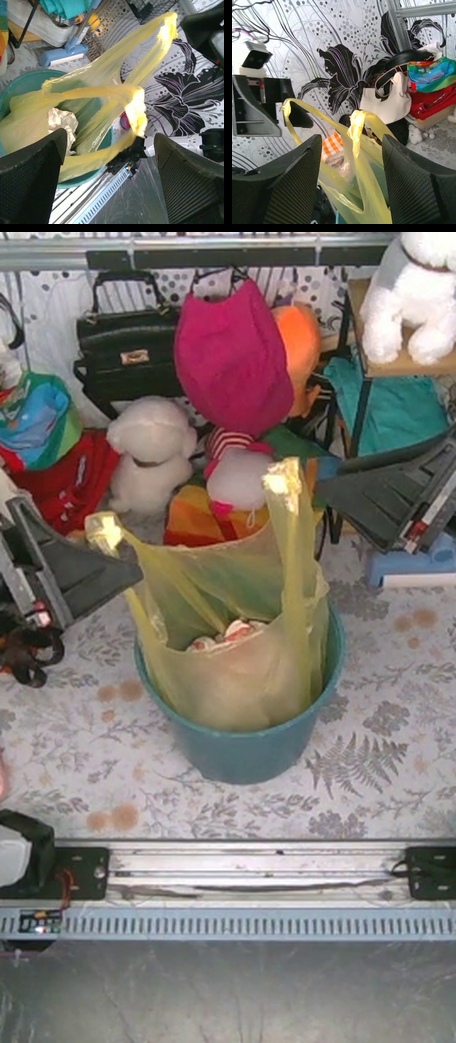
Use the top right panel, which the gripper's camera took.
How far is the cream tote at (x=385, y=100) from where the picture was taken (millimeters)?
851 mm
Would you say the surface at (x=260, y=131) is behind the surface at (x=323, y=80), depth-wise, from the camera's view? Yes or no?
No
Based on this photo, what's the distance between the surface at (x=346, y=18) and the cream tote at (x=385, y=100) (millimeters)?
403 mm
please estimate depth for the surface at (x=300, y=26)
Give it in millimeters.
726 mm
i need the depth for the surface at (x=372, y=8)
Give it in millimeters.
819 mm
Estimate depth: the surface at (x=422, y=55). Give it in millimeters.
789 mm
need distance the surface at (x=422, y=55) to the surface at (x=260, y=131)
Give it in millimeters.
762 mm
